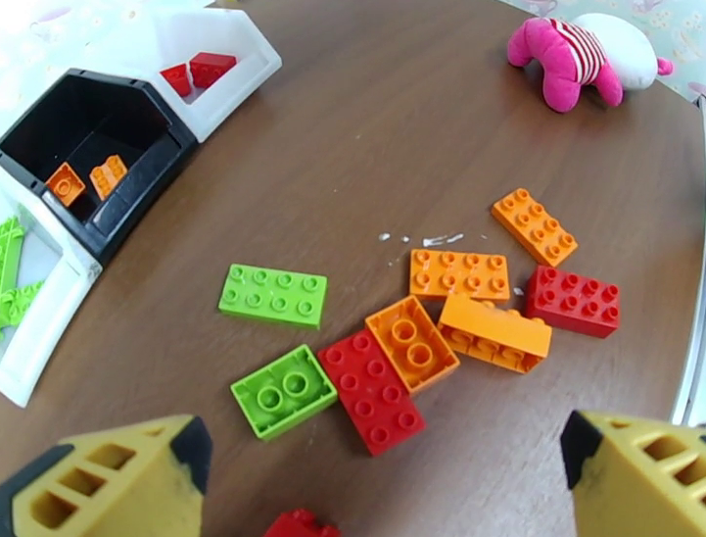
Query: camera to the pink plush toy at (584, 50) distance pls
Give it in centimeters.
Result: About 31.6 centimeters
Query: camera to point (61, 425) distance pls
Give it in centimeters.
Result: About 20.3 centimeters
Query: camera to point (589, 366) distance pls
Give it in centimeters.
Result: About 22.6 centimeters
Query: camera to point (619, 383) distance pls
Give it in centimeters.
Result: About 21.9 centimeters
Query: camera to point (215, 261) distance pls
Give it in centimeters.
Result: About 26.8 centimeters
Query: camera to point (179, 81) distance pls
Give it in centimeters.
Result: About 34.0 centimeters
